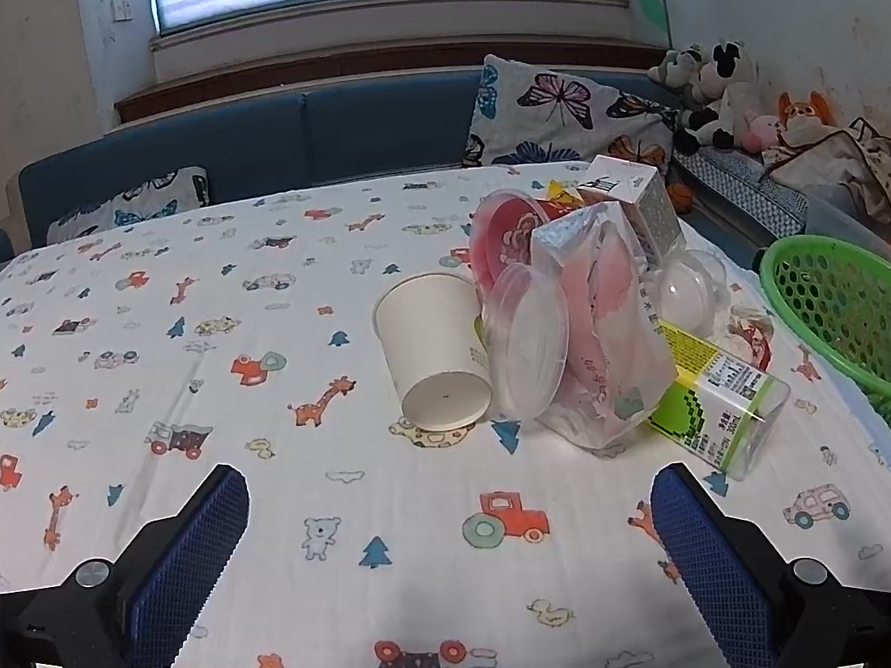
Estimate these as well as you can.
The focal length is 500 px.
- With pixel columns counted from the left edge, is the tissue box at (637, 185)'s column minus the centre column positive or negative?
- positive
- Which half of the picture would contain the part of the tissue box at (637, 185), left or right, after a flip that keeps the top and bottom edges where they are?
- left
